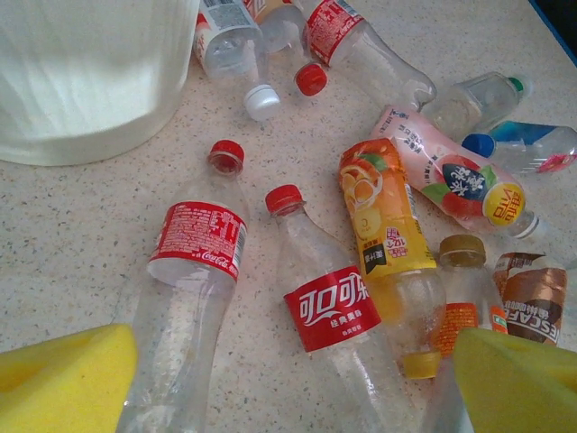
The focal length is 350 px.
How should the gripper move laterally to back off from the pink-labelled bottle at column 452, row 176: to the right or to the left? left
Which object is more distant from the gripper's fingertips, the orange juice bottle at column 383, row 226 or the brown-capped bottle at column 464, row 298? the brown-capped bottle
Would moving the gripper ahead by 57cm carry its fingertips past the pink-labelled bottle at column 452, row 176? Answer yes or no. yes
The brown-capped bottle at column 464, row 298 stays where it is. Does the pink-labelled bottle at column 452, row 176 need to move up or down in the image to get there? down
